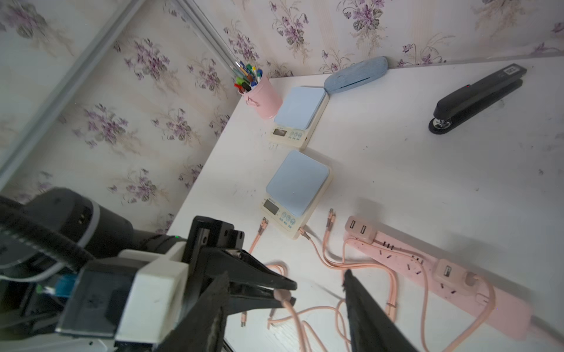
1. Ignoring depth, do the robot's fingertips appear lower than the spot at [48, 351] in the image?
No.
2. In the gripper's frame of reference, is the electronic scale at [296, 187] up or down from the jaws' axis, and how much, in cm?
Move the gripper 14cm down.
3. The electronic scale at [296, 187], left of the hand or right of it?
Confirmed: right.
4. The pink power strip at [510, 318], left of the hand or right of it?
Confirmed: right.
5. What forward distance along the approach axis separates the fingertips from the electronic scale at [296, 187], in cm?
Roughly 33cm ahead of the tips.
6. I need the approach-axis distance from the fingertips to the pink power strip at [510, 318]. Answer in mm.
Approx. 88mm.
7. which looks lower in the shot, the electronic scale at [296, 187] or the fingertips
The fingertips are lower in the shot.
